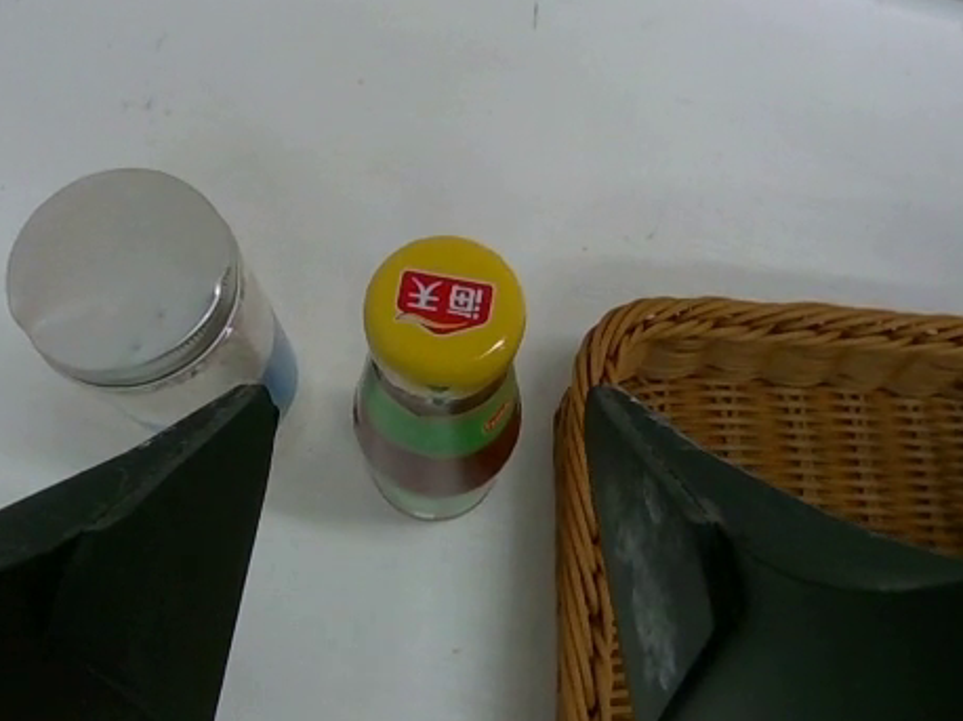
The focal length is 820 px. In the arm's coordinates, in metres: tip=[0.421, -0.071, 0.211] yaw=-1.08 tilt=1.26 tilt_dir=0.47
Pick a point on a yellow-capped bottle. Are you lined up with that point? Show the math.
Yellow-capped bottle: pixel (442, 349)
Spot straight below the gripper: (412, 495)
Error right in the picture ≈ 0.003 m
Error up in the picture ≈ 0.014 m
Picture right, in the arm's axes = (cos(yaw), sin(yaw)) = (cos(-1.08), sin(-1.08)) = (0.471, -0.882)
Picture up, in the arm's axes = (-sin(yaw), cos(yaw)) = (0.882, 0.471)
Move = error right · picture right + error up · picture up = 0.003 · (0.471, -0.882) + 0.014 · (0.882, 0.471) = (0.014, 0.004) m
Goal = tip + move = (0.421, -0.071) + (0.014, 0.004) = (0.435, -0.067) m
Distance to move = √(0.014² + 0.004²) = 0.015 m
Lined up (within 0.02 m)? 0.015 < 0.02, so yes
